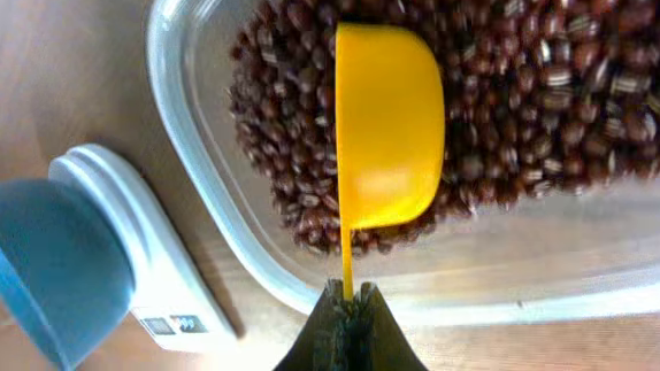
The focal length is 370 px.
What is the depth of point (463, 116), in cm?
10.5
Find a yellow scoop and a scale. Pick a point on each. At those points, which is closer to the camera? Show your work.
Yellow scoop: pixel (390, 120), depth ≈ 9.4 cm
Scale: pixel (175, 309), depth ≈ 33.6 cm
Comparison: 9.4 < 33.6
Closer: yellow scoop
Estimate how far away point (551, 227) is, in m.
0.147
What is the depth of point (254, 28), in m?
0.129
